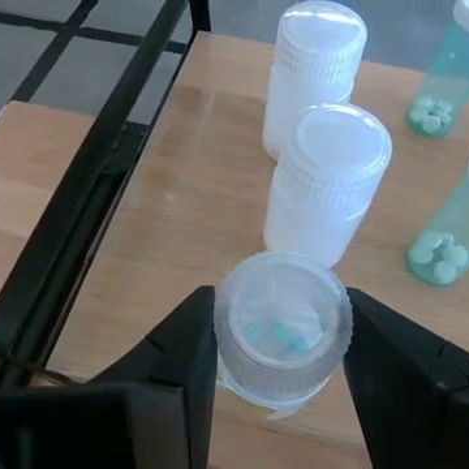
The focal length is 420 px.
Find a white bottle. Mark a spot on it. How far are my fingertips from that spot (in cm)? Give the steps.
Where the fingertips would meet: pixel (278, 312), depth ≈ 11.0 cm
White bottle: pixel (321, 33), depth ≈ 14.6 cm
Ahead = object depth − fingertip depth = 14.6 − 11.0 = 3.6 cm
Right of the fingertips ≈ 1.8 cm
Down from the fingertips ≈ -9.0 cm
Distance = √(ahead² + right² + down²) = √(3.6² + 1.8² + (-9.0)²) = 9.9 cm
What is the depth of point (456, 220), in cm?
14.0
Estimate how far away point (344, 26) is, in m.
0.147
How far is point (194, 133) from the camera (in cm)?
20.2
